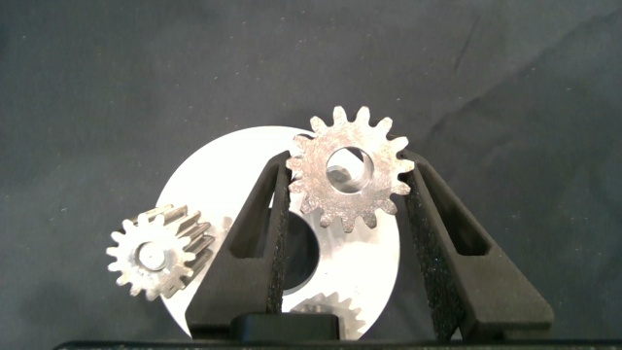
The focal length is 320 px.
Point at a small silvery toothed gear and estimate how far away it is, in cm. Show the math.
Position in the image: (162, 254)
Endpoints: (145, 212), (176, 291)
Apparent size = √((176 - 145)² + (291 - 212)²) = 85 px
Physical size ≈ 4.0 cm
Distance from the camera = focal length · physical size / apparent size = 320 · 4.0 / 85 = 15.1 cm
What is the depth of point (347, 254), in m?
0.171
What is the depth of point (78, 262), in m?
0.182
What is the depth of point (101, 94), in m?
0.173
